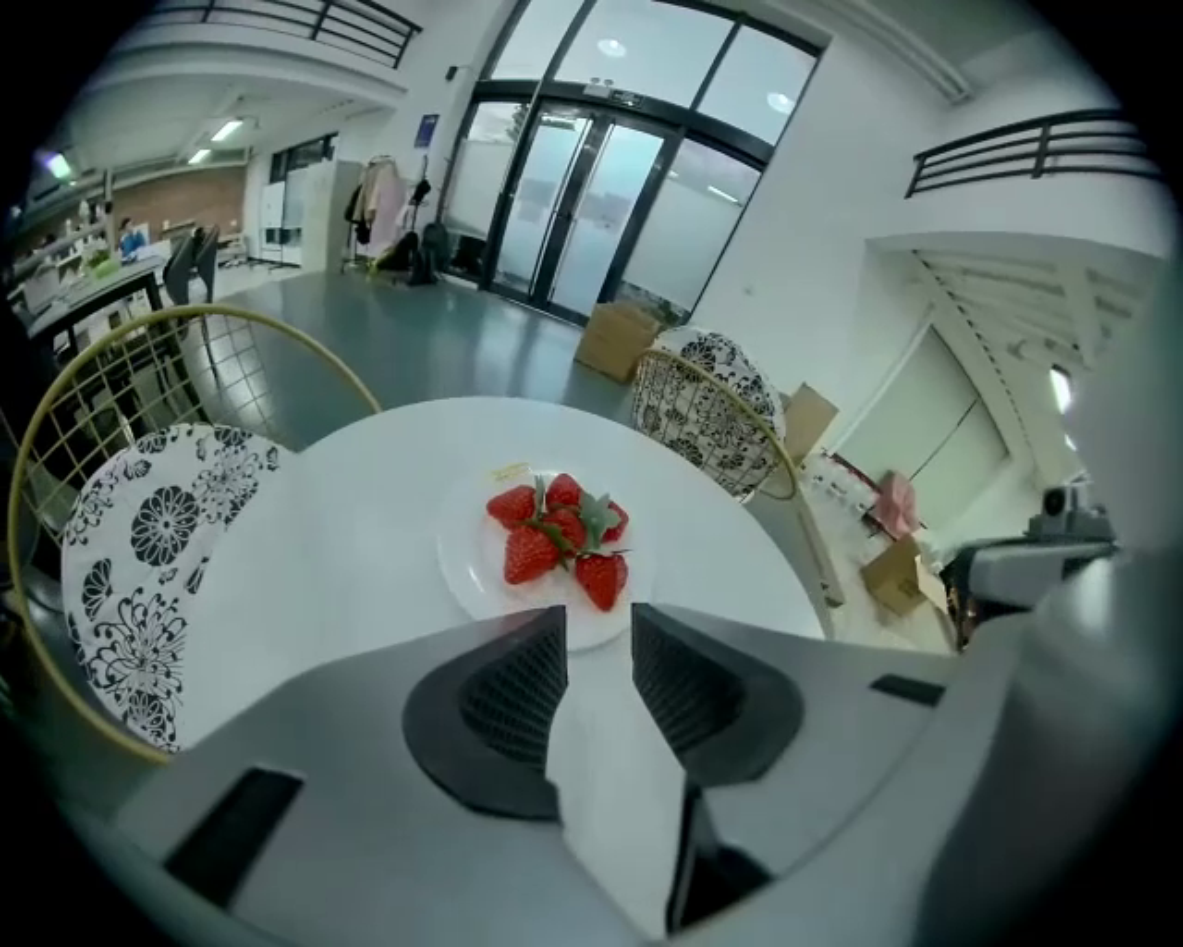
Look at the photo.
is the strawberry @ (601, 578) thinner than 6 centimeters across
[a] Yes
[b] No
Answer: [a] Yes
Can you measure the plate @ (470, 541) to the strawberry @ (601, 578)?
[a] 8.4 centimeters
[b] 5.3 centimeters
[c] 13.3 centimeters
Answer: [a] 8.4 centimeters
